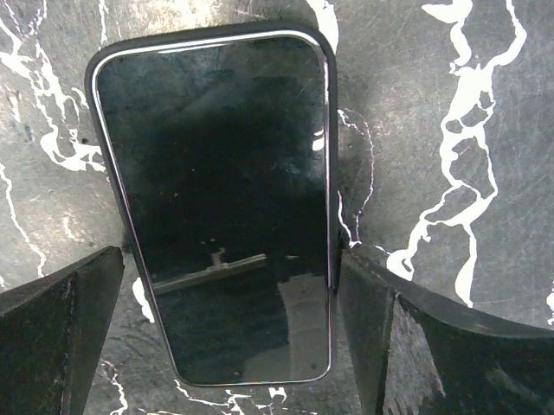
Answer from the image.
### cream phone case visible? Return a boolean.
False

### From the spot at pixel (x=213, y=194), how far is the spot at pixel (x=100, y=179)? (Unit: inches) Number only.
1.8

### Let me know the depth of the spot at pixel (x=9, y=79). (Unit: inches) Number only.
4.6

